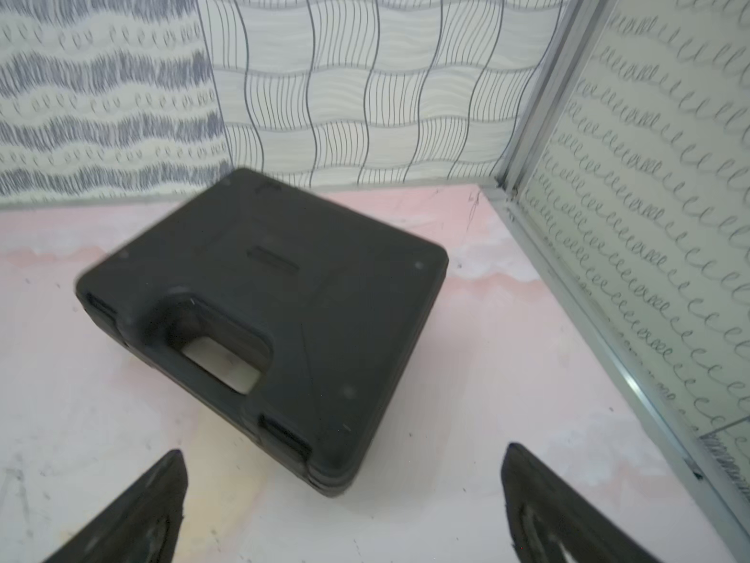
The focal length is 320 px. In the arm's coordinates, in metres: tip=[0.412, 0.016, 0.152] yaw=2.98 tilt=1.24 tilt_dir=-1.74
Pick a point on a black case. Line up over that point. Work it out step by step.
Black case: at (265, 268)
Spot straight below the gripper: (333, 544)
Gap right in the picture ≈ -0.055 m
Gap up in the picture ≈ 0.144 m
Picture right, in the arm's axes = (cos(yaw), sin(yaw)) = (cos(2.98), sin(2.98)) = (-0.987, 0.161)
Picture up, in the arm's axes = (-sin(yaw), cos(yaw)) = (-0.161, -0.987)
Move = gap right × picture right + gap up × picture up = -0.055 × (-0.987, 0.161) + 0.144 × (-0.161, -0.987) = (0.031, -0.151) m
Goal = tip + move = (0.412, 0.016) + (0.031, -0.151) = (0.443, -0.135) m
Distance to move = √(0.031² + (-0.151)²) = 0.154 m
Lined up already (within 0.02 m)? 0.154 ≥ 0.02, so no
